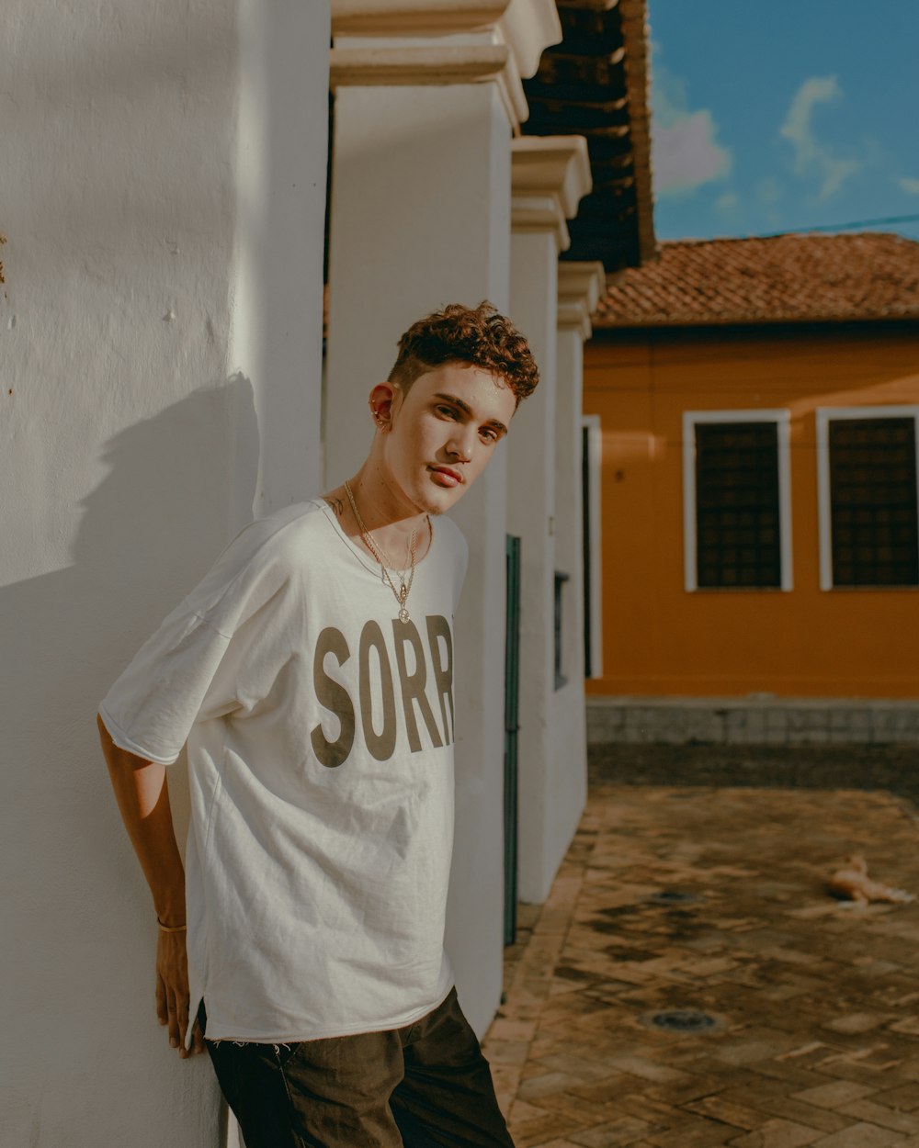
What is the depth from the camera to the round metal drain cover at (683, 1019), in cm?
431.2
